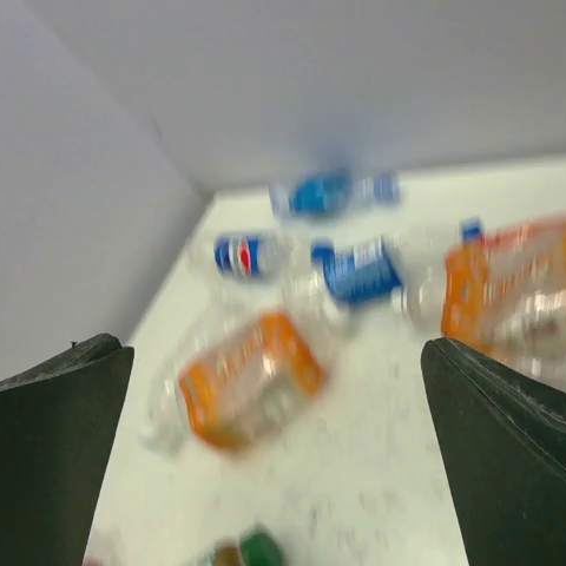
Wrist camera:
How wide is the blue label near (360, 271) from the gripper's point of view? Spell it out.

seven centimetres

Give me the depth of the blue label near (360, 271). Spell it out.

fifty-four centimetres

